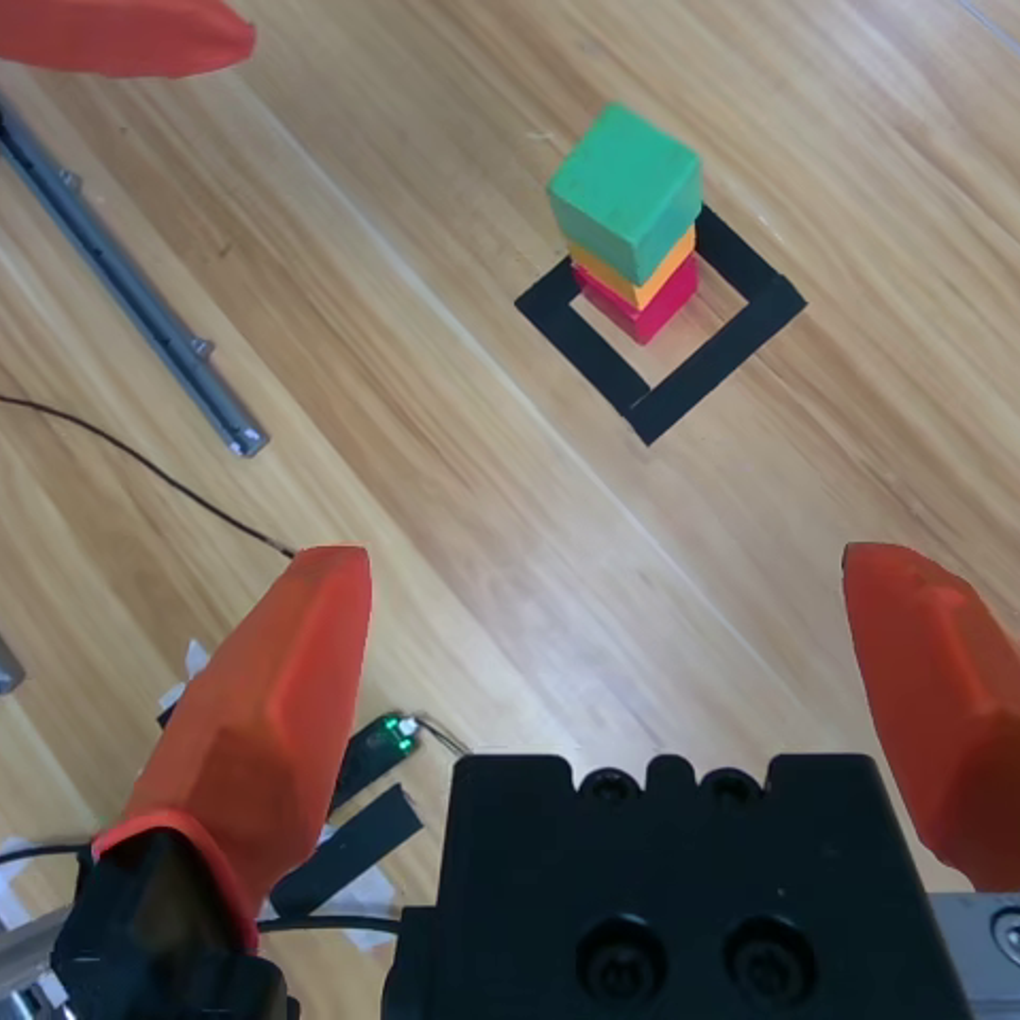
What's the green cube's width?
(A) 52 mm (B) 28 mm
A

